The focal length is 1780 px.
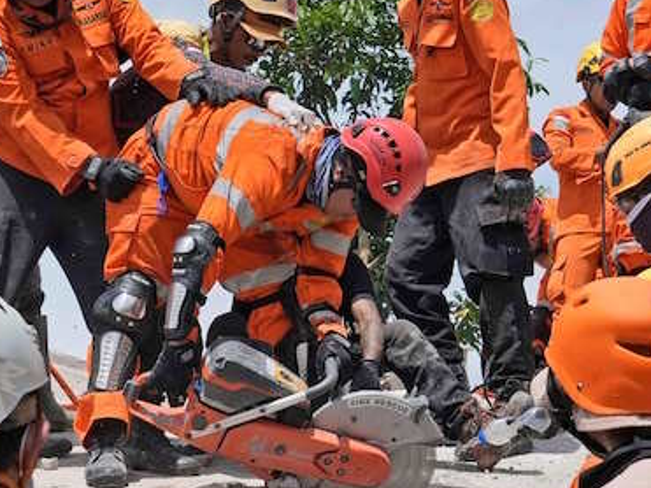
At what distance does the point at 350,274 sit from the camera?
23.5ft

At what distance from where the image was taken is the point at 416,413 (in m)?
6.51

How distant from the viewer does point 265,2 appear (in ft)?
24.1

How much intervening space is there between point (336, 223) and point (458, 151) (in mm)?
1185

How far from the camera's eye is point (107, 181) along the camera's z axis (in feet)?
23.1

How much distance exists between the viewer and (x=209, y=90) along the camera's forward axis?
6902 millimetres

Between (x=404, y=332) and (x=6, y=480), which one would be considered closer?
(x=6, y=480)

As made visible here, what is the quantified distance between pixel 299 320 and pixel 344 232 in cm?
39

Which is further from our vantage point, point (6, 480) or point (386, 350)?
point (386, 350)

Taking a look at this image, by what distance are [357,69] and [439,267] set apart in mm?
3576

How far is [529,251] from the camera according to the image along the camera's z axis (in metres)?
7.85

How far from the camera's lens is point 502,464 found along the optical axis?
7.65 m

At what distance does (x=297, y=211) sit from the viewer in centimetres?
685

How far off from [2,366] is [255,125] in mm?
3944

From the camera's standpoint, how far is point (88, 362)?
7127mm

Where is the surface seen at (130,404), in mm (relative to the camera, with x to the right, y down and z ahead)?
(-751, 619, 6836)

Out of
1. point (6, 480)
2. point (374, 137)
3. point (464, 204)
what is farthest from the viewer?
point (464, 204)

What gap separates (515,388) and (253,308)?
1.53 m

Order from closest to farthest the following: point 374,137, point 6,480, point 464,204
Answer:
point 6,480
point 374,137
point 464,204

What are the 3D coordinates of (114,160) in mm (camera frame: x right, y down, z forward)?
(-844, -334, 7108)

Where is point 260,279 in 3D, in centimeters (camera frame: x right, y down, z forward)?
(-25, 14, 697)

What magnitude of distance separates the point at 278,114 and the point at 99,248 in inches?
47.8
